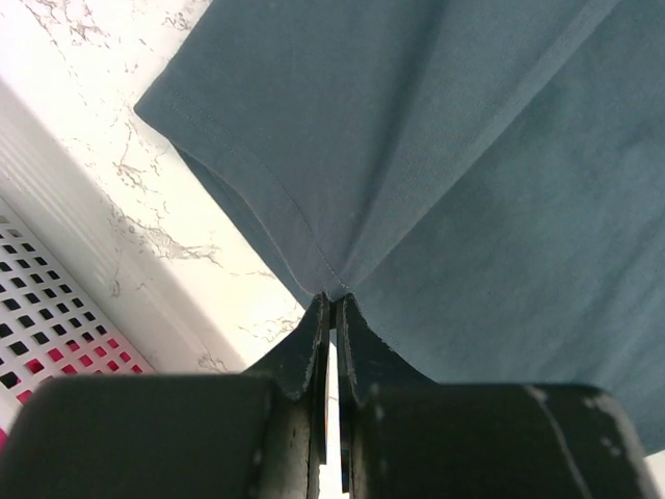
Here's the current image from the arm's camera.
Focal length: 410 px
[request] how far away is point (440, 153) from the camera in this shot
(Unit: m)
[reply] It's roughly 0.199 m from the lens.
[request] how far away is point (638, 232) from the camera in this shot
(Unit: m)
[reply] It's roughly 0.202 m from the lens.
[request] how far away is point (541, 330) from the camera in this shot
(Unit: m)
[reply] It's roughly 0.221 m from the lens.
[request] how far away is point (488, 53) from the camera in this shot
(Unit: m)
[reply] It's roughly 0.185 m from the lens.
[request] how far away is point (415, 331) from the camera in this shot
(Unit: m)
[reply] It's roughly 0.232 m from the lens.
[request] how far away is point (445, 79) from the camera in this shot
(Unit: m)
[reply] It's roughly 0.189 m from the lens.
